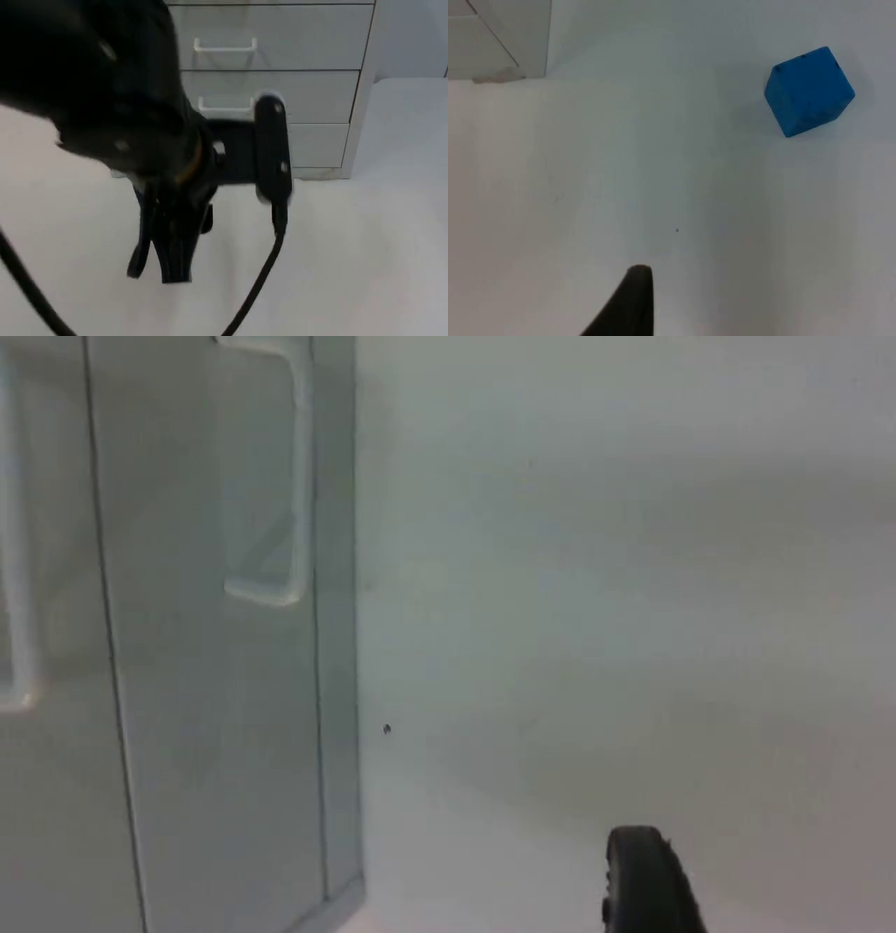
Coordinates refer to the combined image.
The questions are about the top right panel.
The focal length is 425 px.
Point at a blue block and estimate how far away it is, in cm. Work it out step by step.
Location: (811, 90)
Edge pixels: (771, 109), (843, 73)
Apparent size = √((843 − 771)² + (109 − 73)²) = 80 px
Real size ≈ 6.7 cm
Distance from the camera = focal length × real size / apparent size = 425 × 6.7 / 80 = 35.6 cm
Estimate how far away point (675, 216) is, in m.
0.375
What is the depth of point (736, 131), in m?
0.394
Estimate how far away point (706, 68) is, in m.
0.415
